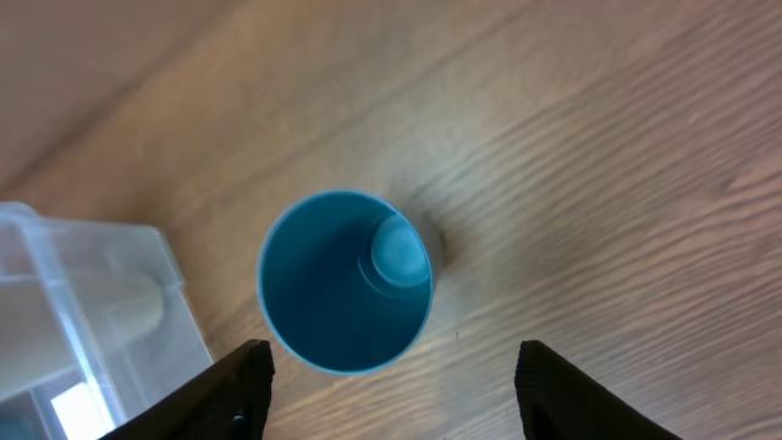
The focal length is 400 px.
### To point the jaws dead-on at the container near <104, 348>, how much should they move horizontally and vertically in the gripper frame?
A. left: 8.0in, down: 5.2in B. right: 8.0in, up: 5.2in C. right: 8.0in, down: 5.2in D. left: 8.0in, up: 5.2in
A

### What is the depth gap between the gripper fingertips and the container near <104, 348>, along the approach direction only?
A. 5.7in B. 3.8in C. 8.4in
A

